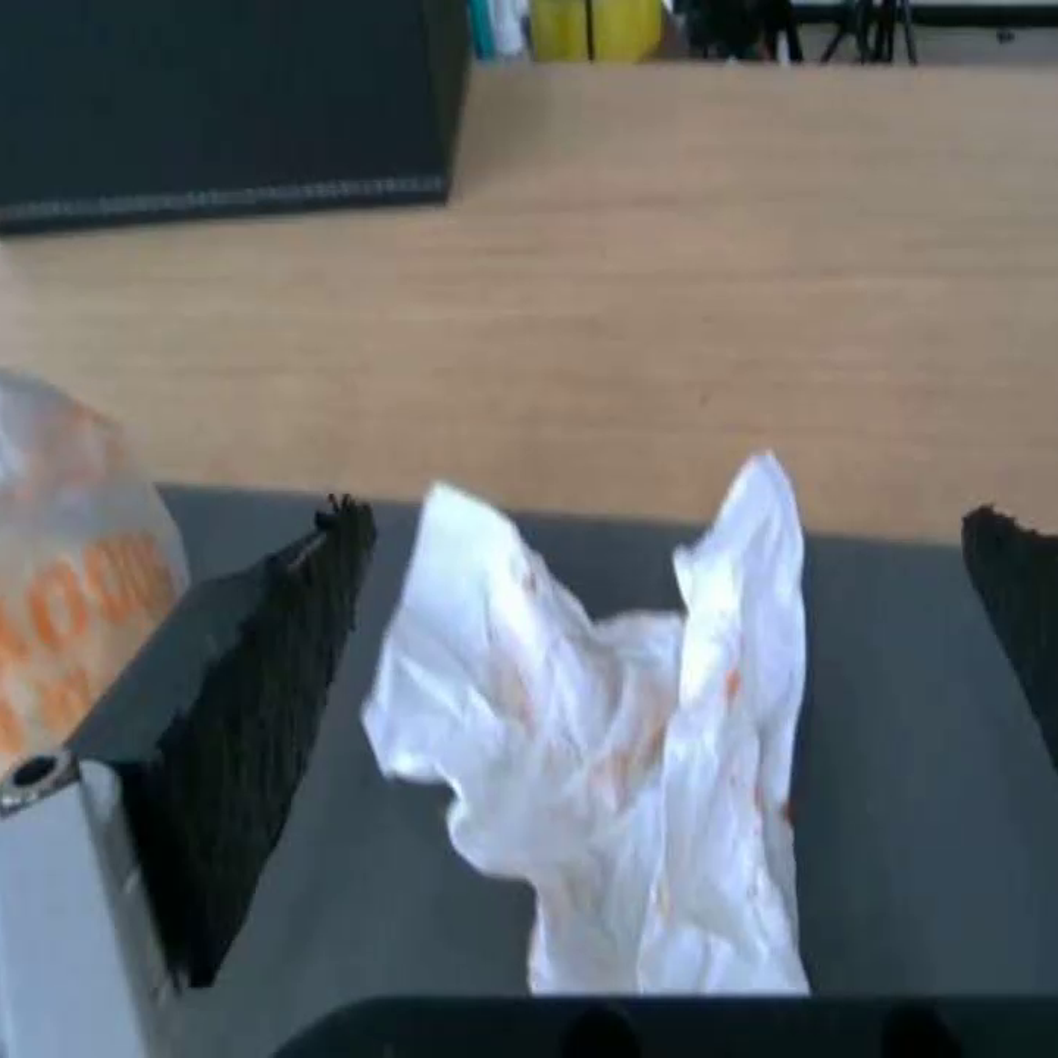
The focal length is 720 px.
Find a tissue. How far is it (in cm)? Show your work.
Pixel: (609, 750)
Edge pixels: (365, 728), (797, 725)
Size in the image = sqrt((797 - 365)^2 + (728 - 725)^2) = 432 px
Actual size: about 9.8 cm
Depth = focal length * actual size / size in the image = 720 * 9.8 / 432 = 16.3 cm
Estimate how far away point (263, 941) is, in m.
0.156
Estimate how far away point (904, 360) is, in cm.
25.6
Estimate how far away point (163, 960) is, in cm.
7.4
